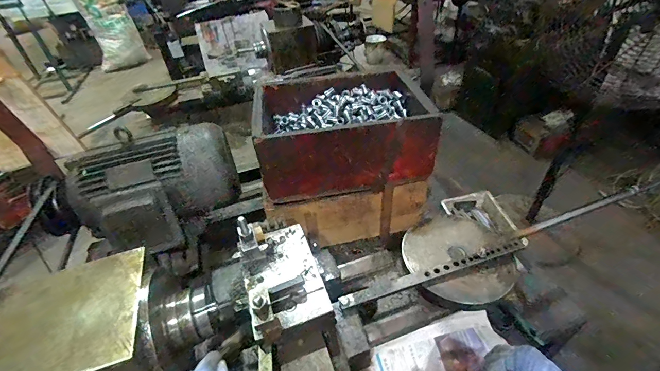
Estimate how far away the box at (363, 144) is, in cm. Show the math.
Opposite edges: (252, 139), (442, 123)
True size ≈ 41.3 cm
Apparent size = √((442 − 252)² + (139 − 123)²) = 191 px
Focal length ≈ 330 px
Distance from the camera = focal length × true size / apparent size = 330 × 41.3 / 191 = 71.4 cm
